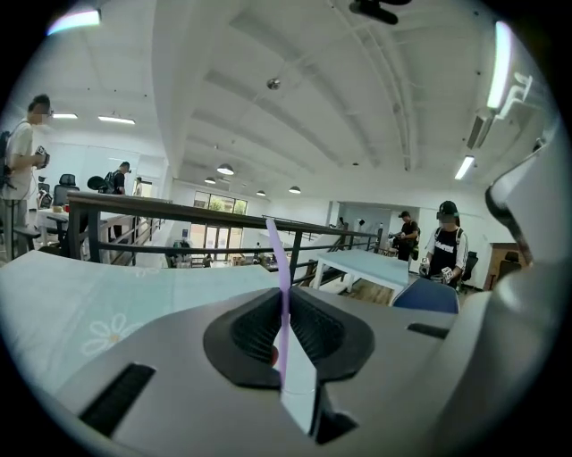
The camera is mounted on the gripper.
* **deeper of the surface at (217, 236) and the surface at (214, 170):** the surface at (217, 236)
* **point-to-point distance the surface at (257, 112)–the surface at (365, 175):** 4.25 meters
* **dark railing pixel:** (179, 215)
